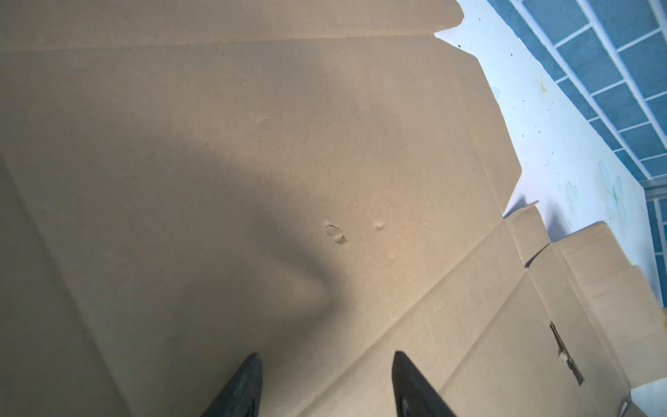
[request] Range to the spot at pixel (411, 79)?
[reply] about 17.8 cm
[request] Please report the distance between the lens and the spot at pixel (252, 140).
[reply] about 11.3 cm
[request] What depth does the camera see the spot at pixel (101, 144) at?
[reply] about 8.6 cm
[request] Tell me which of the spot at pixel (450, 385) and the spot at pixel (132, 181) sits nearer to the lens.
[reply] the spot at pixel (132, 181)
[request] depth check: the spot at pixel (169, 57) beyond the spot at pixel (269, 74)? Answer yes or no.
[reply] no
